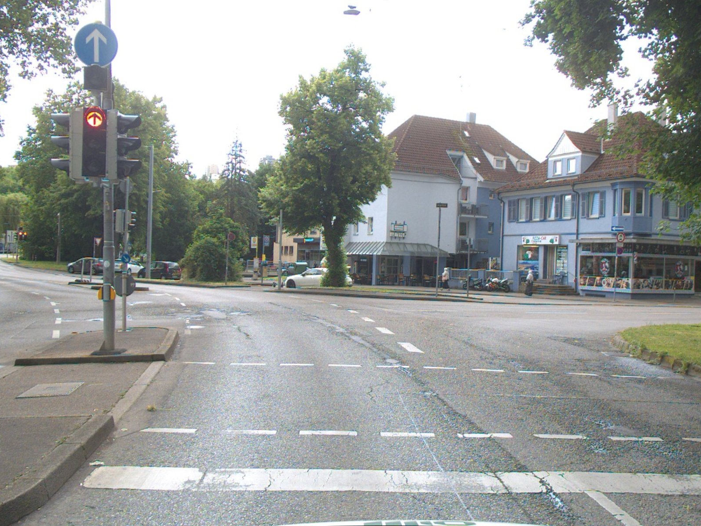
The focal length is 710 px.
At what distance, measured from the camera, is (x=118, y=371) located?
9450mm

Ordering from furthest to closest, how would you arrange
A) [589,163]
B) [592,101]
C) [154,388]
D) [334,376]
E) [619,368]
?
[589,163] → [592,101] → [619,368] → [334,376] → [154,388]

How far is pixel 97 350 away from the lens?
439 inches

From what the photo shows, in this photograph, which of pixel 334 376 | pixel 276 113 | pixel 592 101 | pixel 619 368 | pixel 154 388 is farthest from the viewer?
pixel 276 113

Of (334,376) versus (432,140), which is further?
(432,140)

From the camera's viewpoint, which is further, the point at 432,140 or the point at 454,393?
the point at 432,140

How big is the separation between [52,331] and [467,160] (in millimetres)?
50464

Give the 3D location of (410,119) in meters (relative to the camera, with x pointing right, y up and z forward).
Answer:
(5.42, 12.37, 63.71)

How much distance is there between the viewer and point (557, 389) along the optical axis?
8778mm

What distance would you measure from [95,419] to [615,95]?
14.2m

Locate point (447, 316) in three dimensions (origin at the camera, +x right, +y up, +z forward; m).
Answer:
(2.93, -1.55, 21.24)

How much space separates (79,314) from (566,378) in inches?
544

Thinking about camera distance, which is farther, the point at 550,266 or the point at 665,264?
the point at 550,266

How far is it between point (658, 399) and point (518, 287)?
1595 inches

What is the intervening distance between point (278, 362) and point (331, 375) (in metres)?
1.41

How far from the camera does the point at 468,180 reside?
5998 centimetres

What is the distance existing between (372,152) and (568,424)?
27.5 m

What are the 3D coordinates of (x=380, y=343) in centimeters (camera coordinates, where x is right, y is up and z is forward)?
(57, -145, 1326)

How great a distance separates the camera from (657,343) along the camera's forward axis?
13953 millimetres

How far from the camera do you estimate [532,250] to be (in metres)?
55.8

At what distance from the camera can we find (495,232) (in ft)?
201

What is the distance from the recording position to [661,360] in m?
11.9

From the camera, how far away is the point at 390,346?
1276 cm
